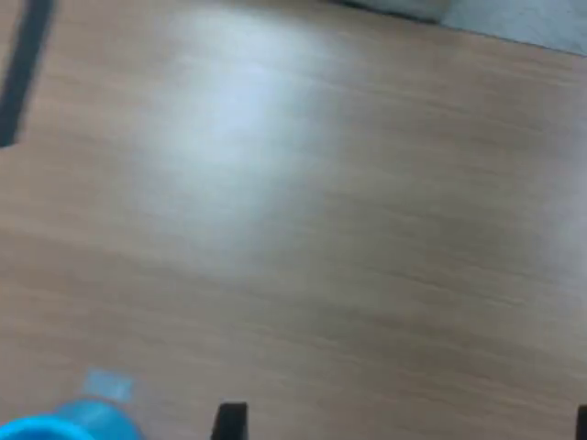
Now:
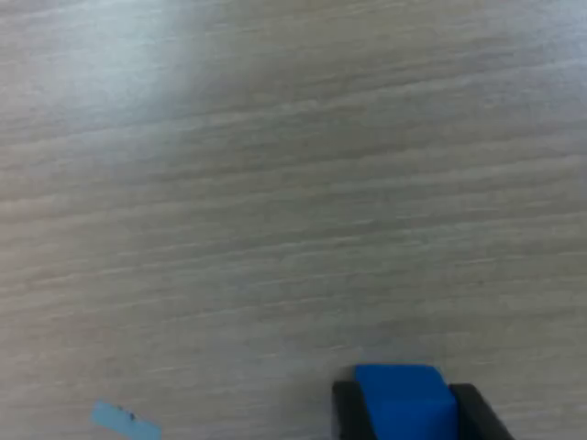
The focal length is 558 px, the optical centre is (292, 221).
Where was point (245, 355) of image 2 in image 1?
out of view
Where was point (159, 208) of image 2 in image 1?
[376, 363]
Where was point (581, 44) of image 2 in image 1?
[566, 365]
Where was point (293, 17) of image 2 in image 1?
[459, 310]
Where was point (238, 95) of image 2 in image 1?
[426, 331]
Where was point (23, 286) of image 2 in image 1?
[306, 373]
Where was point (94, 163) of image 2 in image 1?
[358, 335]
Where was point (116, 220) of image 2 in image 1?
[357, 361]
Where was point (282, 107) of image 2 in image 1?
[442, 342]
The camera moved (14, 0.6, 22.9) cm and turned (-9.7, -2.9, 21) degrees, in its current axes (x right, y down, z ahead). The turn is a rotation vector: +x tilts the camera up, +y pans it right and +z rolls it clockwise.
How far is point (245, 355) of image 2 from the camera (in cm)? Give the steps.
Match in image 1: out of view, so can't triangulate
Depth by eye: about 17.7 cm
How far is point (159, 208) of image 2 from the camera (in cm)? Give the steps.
Match in image 1: (376, 363)
Lens distortion: small
With the camera's turn undone = (376, 363) rotated by (9.7, 2.9, -21) degrees = (430, 225)
Disparity in x = 430 - 159 = 271 px
Pixels from centre = 430 - 292 = 138 px
Depth = (focal length * move right - pixels from centre * move ahead) / disparity = (558 * 14 - 138 * 22.9) / 271 = (7812 - 3160.2) / 271 = 4651.8 / 271 = 17.2 cm
